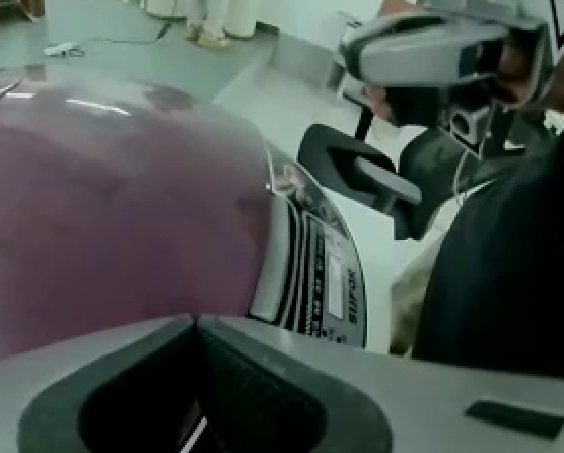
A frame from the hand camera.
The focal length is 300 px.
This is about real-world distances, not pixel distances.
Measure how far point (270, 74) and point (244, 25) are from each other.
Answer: approx 0.48 m
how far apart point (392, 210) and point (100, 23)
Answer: approx 2.44 m
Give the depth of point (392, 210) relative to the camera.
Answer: Close to 1.10 m.
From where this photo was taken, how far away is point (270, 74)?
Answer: Depth: 2.41 m.
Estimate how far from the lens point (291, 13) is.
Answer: Estimated at 2.40 m.
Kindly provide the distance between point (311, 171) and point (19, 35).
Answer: Around 2.21 m, point to point.
